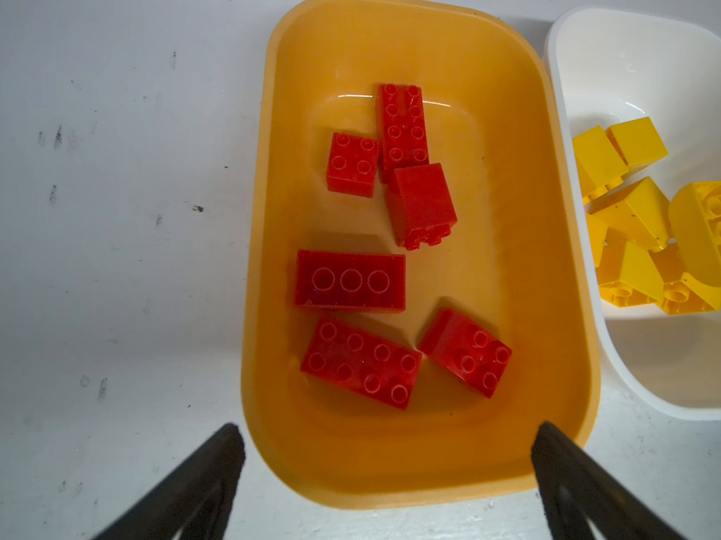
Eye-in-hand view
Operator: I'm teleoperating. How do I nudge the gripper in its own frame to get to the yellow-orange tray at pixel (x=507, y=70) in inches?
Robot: right: 3.1 inches, up: 4.1 inches, forward: 6.6 inches
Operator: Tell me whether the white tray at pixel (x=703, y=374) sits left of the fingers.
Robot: no
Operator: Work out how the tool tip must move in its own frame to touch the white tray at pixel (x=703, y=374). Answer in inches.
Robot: right: 8.3 inches, down: 2.5 inches, forward: 3.4 inches
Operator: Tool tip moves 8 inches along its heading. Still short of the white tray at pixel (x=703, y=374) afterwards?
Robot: no
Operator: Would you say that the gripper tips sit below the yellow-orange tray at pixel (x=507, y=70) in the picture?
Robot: yes
